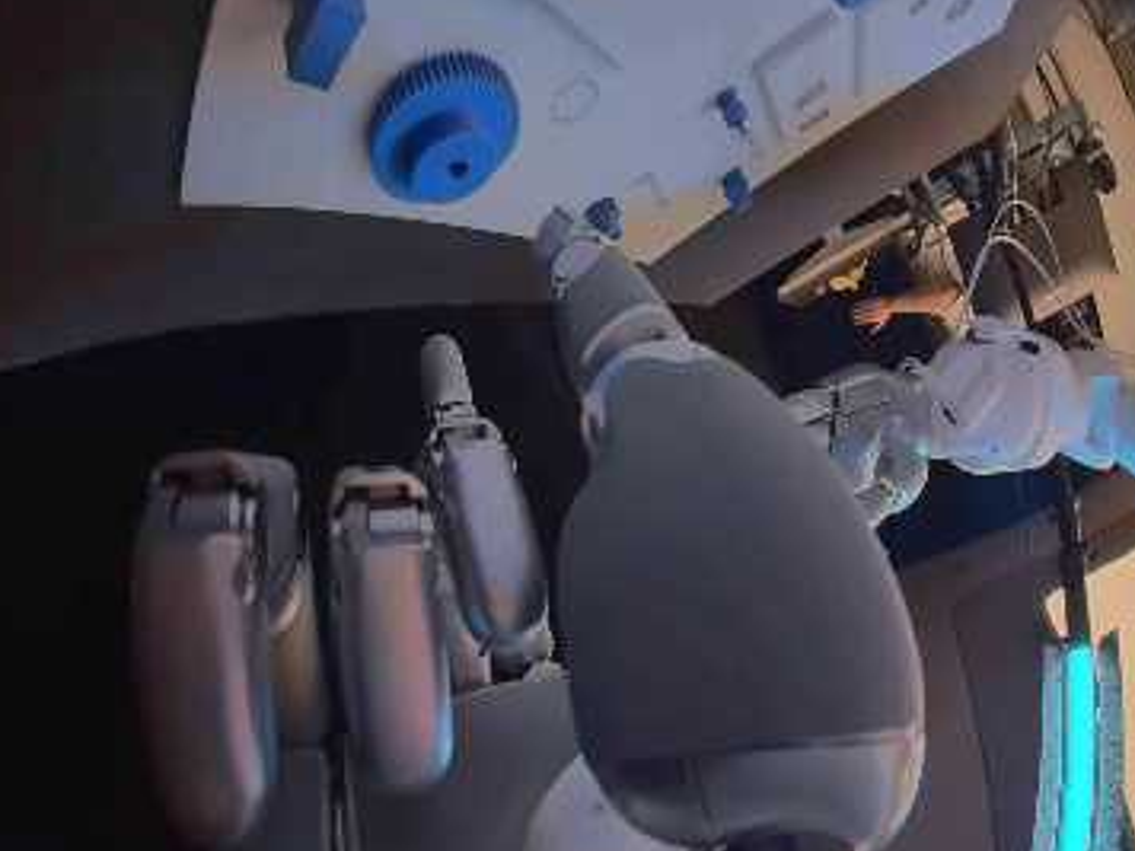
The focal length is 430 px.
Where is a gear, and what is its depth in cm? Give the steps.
Location: (444, 132)
Edge pixels: (443, 55), (443, 202)
Size in pixels = 202 − 55 = 147 px
True size ≈ 4.7 cm
Depth = focal length × true size ÷ size in pixels = 430 × 4.7 ÷ 147 = 13.7 cm
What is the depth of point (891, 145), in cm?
35.6
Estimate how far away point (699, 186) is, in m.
0.305
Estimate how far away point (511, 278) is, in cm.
32.8
